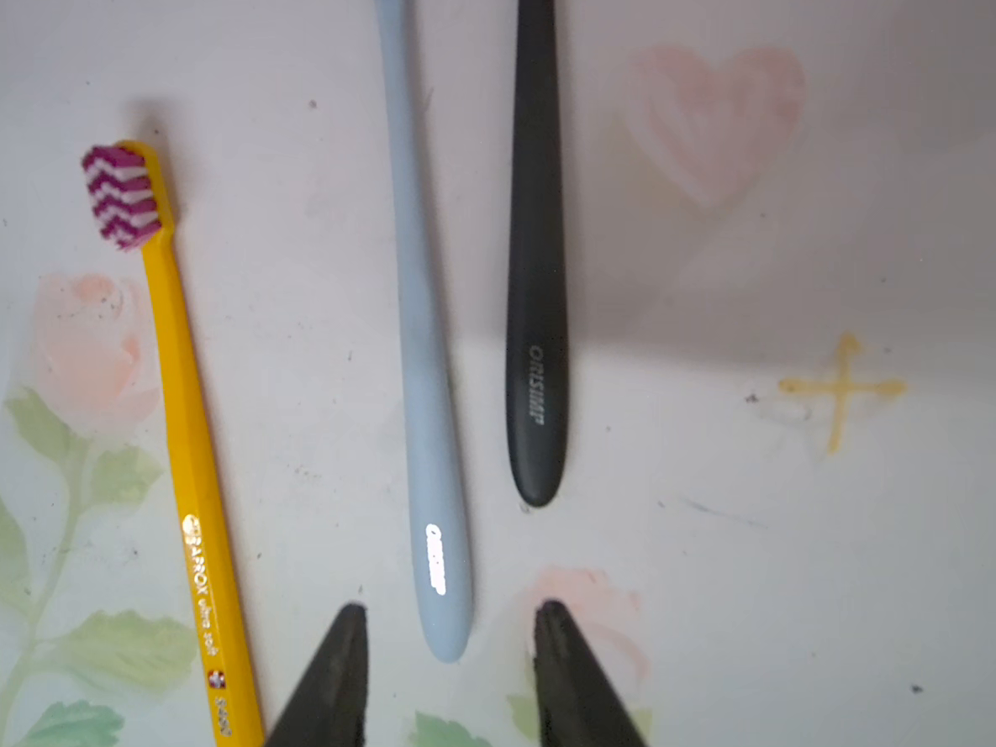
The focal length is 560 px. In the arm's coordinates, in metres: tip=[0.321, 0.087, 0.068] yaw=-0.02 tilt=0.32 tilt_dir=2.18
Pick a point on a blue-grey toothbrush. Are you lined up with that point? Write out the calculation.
Blue-grey toothbrush: at (439, 535)
Where the gripper would land: (495, 459)
Gap right in the picture ≈ -0.015 m
Gap up in the picture ≈ -0.020 m
Picture right, in the arm's axes = (cos(yaw), sin(yaw)) = (cos(-0.02), sin(-0.02)) = (1.000, -0.020)
Picture up, in the arm's axes = (-sin(yaw), cos(yaw)) = (0.020, 1.000)
Move = gap right * picture right + gap up * picture up = -0.015 * (1.000, -0.020) + (-0.020) * (0.020, 1.000) = (-0.015, -0.020) m
Goal = tip + move = (0.321, 0.087) + (-0.015, -0.020) = (0.306, 0.067) m
Length of the move = sqrt((-0.015)^2 + (-0.020)^2) = 0.025 m
Lined up (within 0.02 m)? 0.025 >= 0.02, so no
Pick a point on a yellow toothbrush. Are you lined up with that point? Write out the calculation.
Yellow toothbrush: at (119, 167)
Where the gripper would land: (495, 459)
Gap right in the picture ≈ -0.089 m
Gap up in the picture ≈ 0.071 m
Picture right, in the arm's axes = (cos(yaw), sin(yaw)) = (cos(-0.02), sin(-0.02)) = (1.000, -0.020)
Picture up, in the arm's axes = (-sin(yaw), cos(yaw)) = (0.020, 1.000)
Move = gap right * picture right + gap up * picture up = -0.089 * (1.000, -0.020) + 0.071 * (0.020, 1.000) = (-0.088, 0.073) m
Goal = tip + move = (0.321, 0.087) + (-0.088, 0.073) = (0.233, 0.160) m
Length of the move = sqrt((-0.088)^2 + 0.073^2) = 0.114 m
Lined up (within 0.02 m)? 0.114 >= 0.02, so no
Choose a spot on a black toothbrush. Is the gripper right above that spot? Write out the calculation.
Black toothbrush: at (540, 332)
Where the gripper would land: (495, 459)
Gap right in the picture ≈ 0.011 m
Gap up in the picture ≈ 0.035 m
Picture right, in the arm's axes = (cos(yaw), sin(yaw)) = (cos(-0.02), sin(-0.02)) = (1.000, -0.020)
Picture up, in the arm's axes = (-sin(yaw), cos(yaw)) = (0.020, 1.000)
Move = gap right * picture right + gap up * picture up = 0.011 * (1.000, -0.020) + 0.035 * (0.020, 1.000) = (0.012, 0.035) m
Goal = tip + move = (0.321, 0.087) + (0.012, 0.035) = (0.333, 0.122) m
Length of the move = sqrt(0.012^2 + 0.035^2) = 0.037 m
Lined up (within 0.02 m)? 0.037 >= 0.02, so no
